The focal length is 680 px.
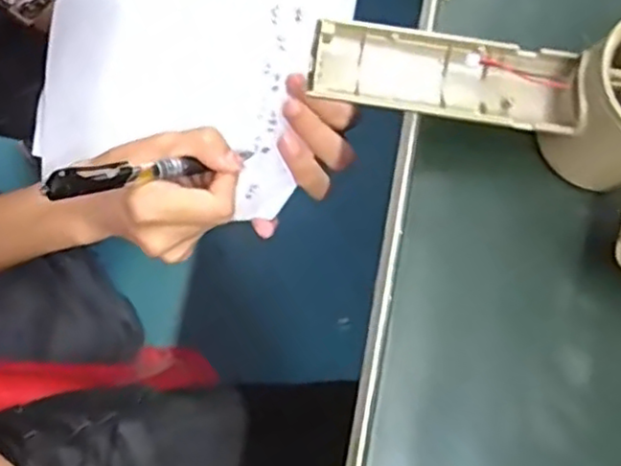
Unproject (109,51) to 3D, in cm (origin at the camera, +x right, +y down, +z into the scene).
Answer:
(-14.0, -12.7, 46.4)

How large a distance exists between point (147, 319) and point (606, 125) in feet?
2.474

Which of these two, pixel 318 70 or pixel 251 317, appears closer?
pixel 318 70

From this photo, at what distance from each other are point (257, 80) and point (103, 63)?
117 mm

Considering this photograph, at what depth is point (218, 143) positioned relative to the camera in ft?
1.309

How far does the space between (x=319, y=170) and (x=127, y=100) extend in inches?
6.29

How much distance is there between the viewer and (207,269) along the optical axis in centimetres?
91.2

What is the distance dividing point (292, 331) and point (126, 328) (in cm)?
20.7

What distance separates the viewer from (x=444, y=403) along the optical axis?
0.288 metres

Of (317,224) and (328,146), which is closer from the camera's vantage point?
(328,146)

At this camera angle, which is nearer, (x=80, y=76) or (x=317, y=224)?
(x=80, y=76)

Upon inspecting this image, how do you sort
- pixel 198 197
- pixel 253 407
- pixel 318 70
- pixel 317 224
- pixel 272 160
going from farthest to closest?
pixel 317 224, pixel 253 407, pixel 272 160, pixel 198 197, pixel 318 70

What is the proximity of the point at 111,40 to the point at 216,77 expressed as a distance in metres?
0.082

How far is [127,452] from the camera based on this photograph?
1.387ft

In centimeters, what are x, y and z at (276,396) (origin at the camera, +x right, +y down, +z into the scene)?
(-2.7, 12.6, 52.1)

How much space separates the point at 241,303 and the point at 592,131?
25.28 inches

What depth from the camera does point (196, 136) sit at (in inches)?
15.63

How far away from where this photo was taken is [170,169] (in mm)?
391

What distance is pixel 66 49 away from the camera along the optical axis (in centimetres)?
46.9

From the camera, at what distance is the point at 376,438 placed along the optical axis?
11.06 inches

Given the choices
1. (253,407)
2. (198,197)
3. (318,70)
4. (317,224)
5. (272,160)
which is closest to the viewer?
(318,70)

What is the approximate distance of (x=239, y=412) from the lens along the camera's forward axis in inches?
17.73

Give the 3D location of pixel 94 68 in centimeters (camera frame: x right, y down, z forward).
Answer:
(-15.3, -11.7, 46.9)
